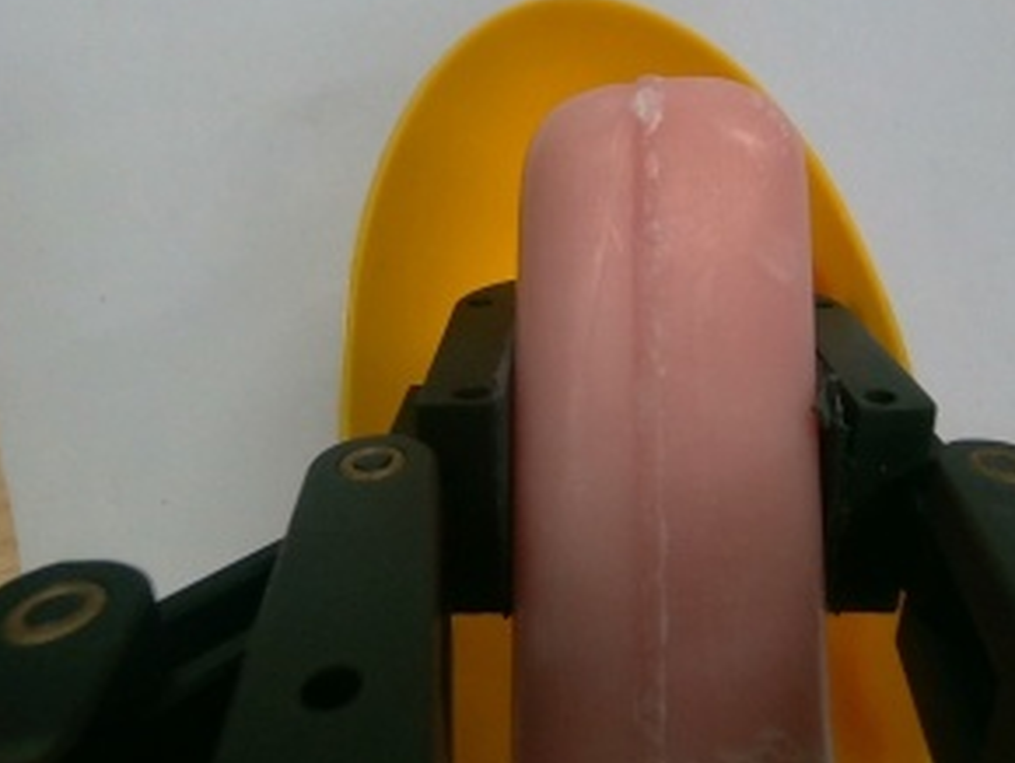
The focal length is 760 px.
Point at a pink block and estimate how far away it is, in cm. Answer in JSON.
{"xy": [670, 684], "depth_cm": 7.4}
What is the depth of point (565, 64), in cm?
11.2
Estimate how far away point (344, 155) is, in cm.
15.8
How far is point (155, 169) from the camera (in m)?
0.154
